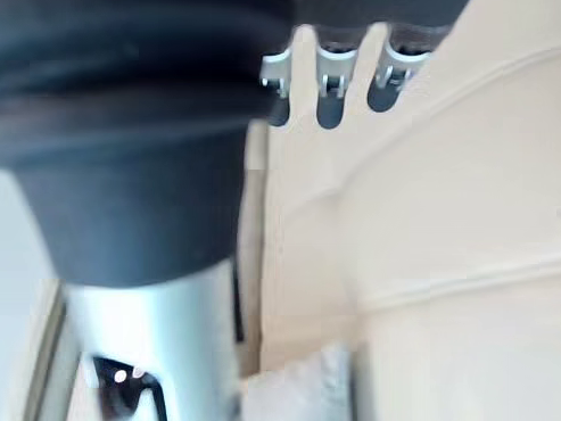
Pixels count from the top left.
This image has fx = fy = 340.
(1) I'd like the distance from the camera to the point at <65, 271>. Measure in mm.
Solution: 74 millimetres from the camera.
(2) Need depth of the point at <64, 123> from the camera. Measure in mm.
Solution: The depth is 54 millimetres.
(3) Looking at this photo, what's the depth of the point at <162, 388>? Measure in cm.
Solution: Close to 7.5 centimetres.
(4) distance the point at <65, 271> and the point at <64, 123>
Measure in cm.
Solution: Roughly 3.6 centimetres.
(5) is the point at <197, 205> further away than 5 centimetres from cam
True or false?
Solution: True
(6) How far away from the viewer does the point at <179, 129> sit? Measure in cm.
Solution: Depth: 5.9 centimetres.
